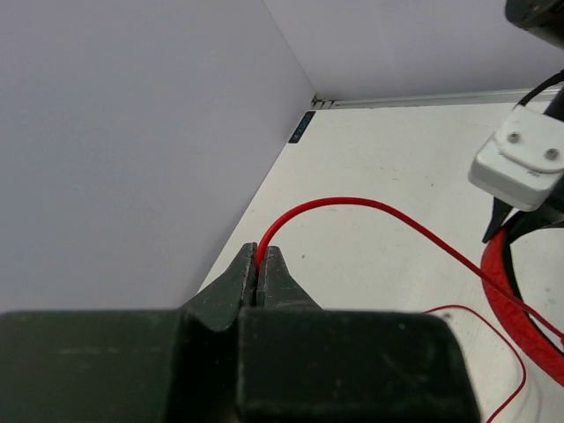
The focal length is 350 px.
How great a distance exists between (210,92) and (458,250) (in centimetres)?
55.3

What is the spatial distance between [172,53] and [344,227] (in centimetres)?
46.2

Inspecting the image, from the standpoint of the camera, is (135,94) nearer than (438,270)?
No

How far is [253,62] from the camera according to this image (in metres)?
0.782

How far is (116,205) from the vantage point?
624 millimetres

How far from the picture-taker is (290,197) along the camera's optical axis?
0.781 meters

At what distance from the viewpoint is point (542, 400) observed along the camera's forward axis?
1.273 ft

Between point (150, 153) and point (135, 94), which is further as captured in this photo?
point (150, 153)

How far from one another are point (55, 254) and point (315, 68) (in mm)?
706

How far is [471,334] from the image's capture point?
45.8 centimetres

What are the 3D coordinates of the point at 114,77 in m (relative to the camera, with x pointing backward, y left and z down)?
(-0.581, 0.273, -0.233)

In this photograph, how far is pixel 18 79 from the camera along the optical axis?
0.490 metres

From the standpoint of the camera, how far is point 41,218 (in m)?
0.542

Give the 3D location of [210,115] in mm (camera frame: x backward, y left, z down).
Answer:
(-728, 137, -209)

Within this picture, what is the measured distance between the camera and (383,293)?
0.551m

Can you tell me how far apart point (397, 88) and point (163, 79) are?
516 millimetres

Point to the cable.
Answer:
(352,201)

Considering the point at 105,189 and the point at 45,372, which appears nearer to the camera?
the point at 45,372
